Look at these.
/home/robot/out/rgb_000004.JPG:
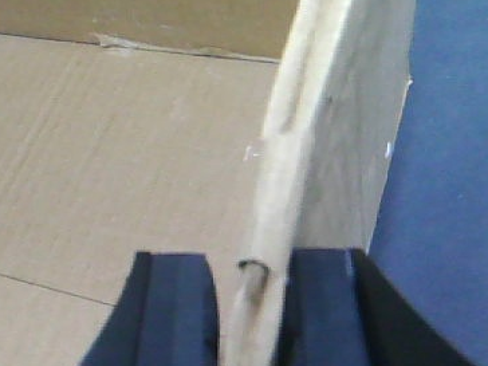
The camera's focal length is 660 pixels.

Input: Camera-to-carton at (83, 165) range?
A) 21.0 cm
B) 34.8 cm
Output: B) 34.8 cm
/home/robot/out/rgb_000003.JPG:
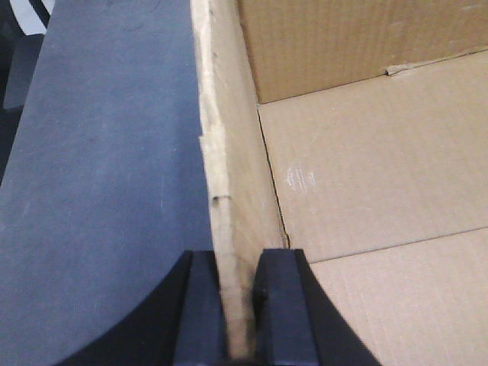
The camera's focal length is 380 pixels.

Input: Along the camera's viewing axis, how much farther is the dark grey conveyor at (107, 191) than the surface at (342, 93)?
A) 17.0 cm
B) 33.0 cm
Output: A) 17.0 cm
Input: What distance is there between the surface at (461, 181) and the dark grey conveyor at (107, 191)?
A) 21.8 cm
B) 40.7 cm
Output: B) 40.7 cm
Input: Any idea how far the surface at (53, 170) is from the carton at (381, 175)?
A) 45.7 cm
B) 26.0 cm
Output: A) 45.7 cm
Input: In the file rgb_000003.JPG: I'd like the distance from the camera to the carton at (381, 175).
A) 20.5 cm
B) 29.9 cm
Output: B) 29.9 cm
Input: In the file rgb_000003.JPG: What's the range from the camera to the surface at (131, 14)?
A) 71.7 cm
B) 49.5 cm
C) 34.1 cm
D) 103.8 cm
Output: A) 71.7 cm
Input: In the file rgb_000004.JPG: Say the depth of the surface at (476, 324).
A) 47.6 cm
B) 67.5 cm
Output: A) 47.6 cm
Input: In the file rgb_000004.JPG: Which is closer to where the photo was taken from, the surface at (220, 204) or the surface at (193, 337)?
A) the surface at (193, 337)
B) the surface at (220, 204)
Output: A) the surface at (193, 337)
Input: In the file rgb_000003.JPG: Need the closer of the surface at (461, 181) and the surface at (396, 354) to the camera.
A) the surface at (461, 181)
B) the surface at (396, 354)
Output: B) the surface at (396, 354)
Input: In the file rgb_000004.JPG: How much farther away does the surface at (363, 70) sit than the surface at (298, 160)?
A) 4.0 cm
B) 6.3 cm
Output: A) 4.0 cm
